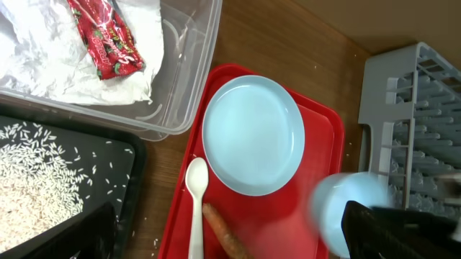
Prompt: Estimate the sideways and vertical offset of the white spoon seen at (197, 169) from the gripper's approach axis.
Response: Left: 46 mm / down: 120 mm

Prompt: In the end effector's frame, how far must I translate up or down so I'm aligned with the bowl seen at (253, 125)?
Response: Down: 88 mm

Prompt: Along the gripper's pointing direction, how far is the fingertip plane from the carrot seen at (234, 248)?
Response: 147 mm

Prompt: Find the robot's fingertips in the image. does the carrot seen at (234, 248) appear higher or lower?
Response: Lower

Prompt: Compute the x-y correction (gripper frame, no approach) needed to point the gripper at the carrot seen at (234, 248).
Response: Right: 6 mm / down: 218 mm

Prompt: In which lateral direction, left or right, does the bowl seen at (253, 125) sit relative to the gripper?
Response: Right

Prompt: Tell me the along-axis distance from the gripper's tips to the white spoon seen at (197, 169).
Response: 197 mm

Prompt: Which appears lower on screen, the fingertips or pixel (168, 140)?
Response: The fingertips

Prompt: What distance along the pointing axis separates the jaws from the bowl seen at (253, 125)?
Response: 273 mm

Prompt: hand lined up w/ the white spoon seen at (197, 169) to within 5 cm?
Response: No

